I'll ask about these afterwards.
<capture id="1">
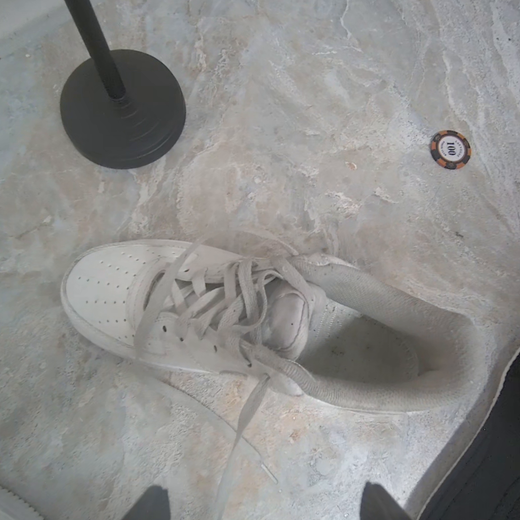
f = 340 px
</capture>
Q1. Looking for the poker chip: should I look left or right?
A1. Right.

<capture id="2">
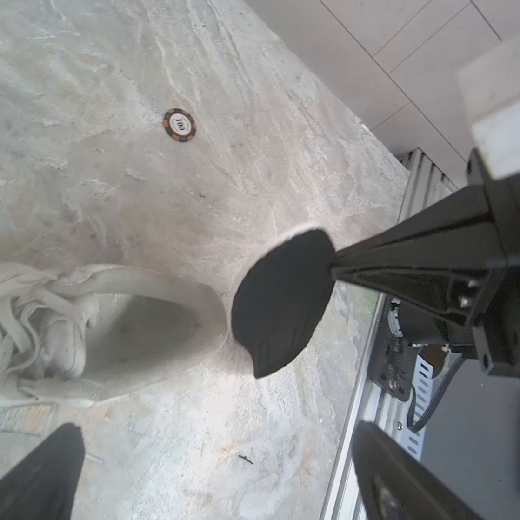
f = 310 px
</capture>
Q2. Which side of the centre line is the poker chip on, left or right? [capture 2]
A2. Left.

